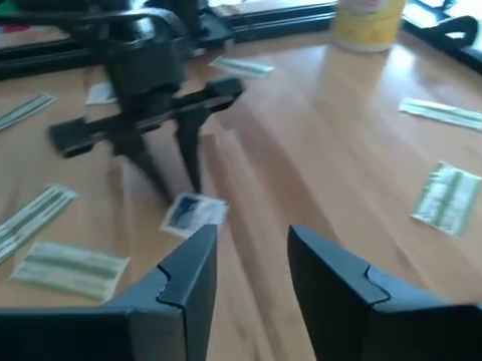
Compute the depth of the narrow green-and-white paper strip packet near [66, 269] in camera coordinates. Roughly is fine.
27 centimetres
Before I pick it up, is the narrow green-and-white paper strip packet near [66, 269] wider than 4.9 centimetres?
no
